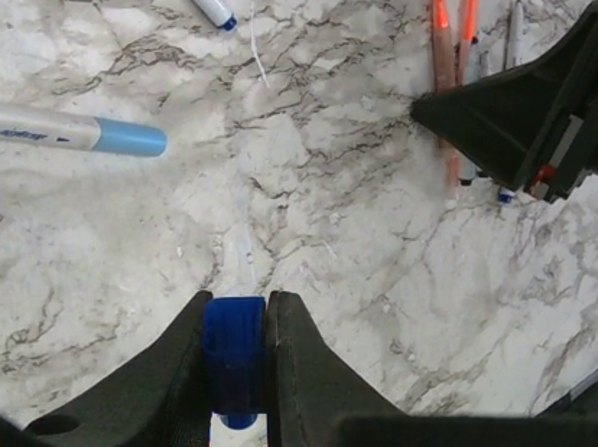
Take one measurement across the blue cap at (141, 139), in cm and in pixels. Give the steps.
Real size ≈ 2.8 cm
Edge pixels: (99, 134), (167, 143)
Size in pixels = √((167 - 99)² + (143 - 134)²) = 69 px
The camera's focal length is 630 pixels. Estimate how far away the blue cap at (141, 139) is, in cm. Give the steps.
Depth = focal length × real size / size in pixels = 630 × 2.8 / 69 = 25.6 cm
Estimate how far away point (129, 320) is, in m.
0.270
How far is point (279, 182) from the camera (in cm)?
31.7
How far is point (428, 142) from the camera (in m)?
0.391
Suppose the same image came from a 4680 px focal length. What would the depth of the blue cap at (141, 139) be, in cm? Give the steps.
Depth = focal length × real size / size in pixels = 4680 × 2.8 / 69 = 189.9 cm
